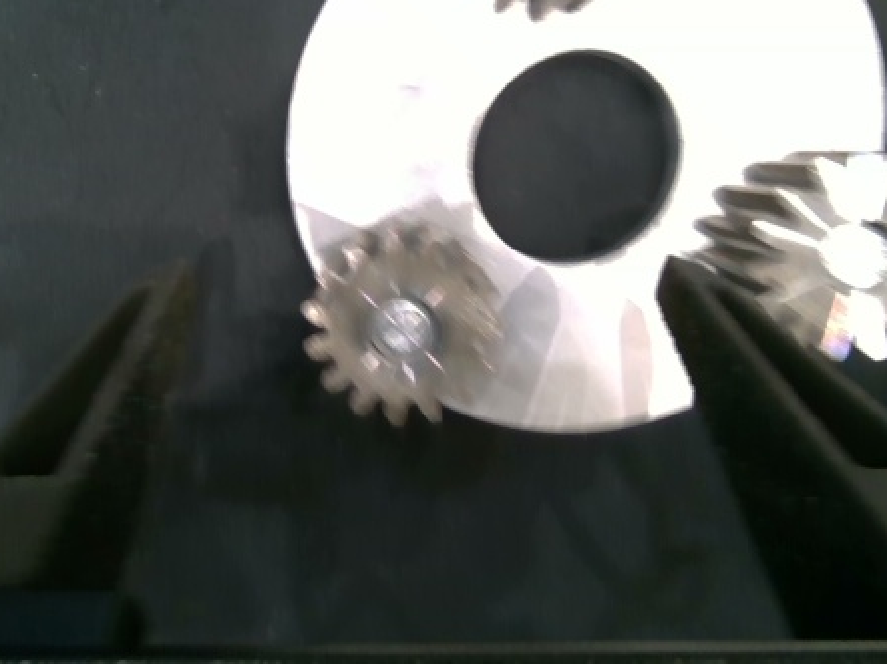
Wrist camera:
Edge to edge, how wide is the silver gear near column 402, row 313? Answer: Approximately 4.6 cm
please estimate depth for the white disc near column 742, row 20 Answer: Approximately 15.3 cm
